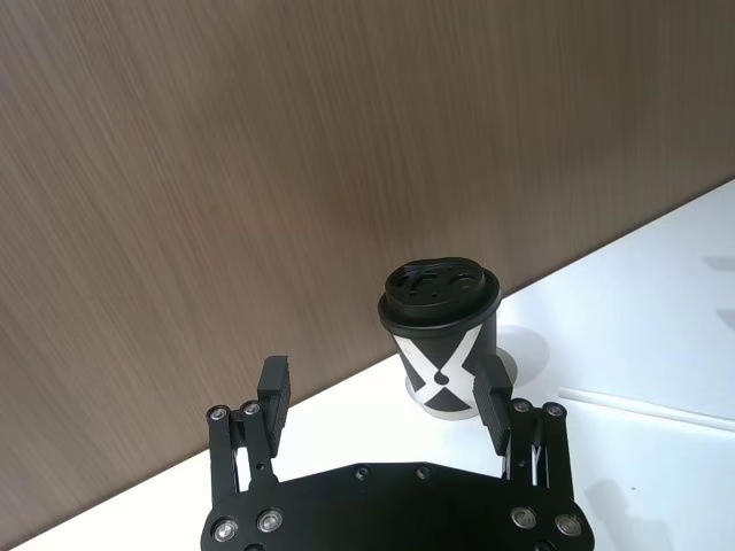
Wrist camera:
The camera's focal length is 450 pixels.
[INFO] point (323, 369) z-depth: 16.8 inches
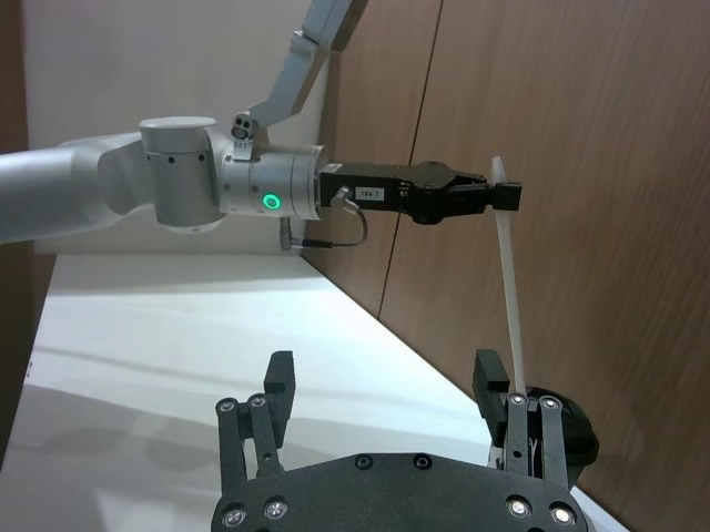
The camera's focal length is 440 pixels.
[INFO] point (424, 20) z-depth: 26.5 inches
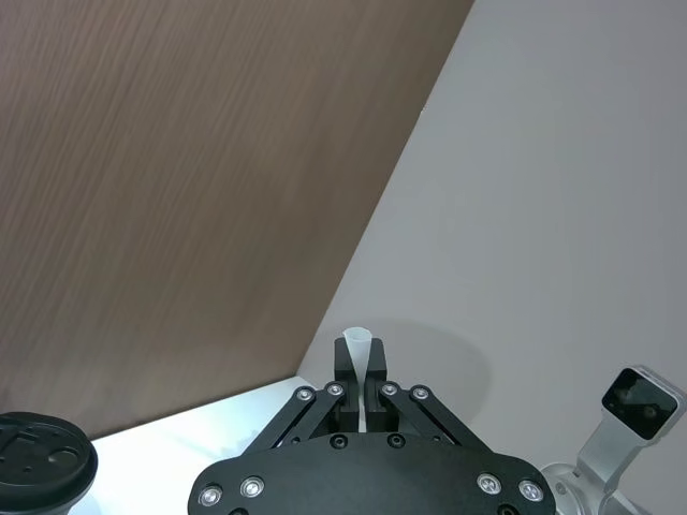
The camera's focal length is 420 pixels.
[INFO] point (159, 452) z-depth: 19.7 inches
